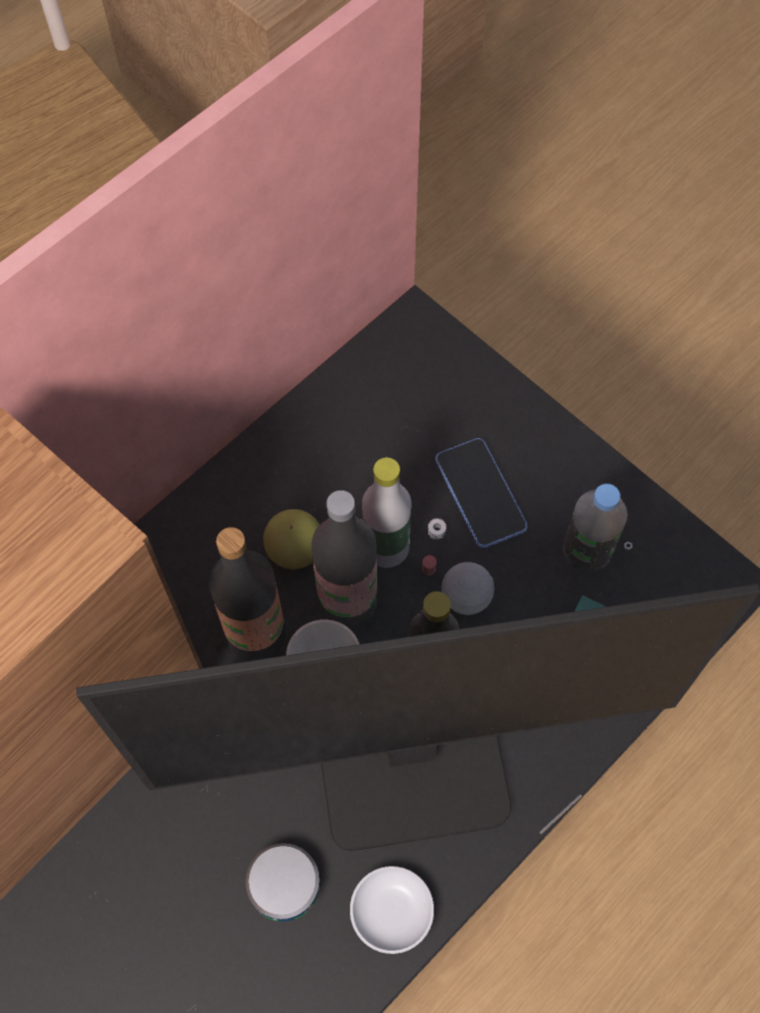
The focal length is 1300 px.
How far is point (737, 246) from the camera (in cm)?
267.6
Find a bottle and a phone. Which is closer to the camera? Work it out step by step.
Bottle: at (388, 513), depth ≈ 156.0 cm
Phone: at (481, 493), depth ≈ 173.5 cm
Comparison: 156.0 < 173.5
Closer to the camera: bottle
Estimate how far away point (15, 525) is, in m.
1.21
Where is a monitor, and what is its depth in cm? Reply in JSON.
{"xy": [415, 709], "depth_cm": 132.4}
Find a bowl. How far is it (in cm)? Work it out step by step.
Pixel: (392, 909)
Edge pixels: (391, 867), (391, 953)
Size in pixels = 953 − 867 = 86 px
True size ≈ 9.5 cm
Distance from the camera = focal length × true size ÷ size in pixels = 1300 × 9.5 ÷ 86 = 143.6 cm
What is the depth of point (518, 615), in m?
1.67
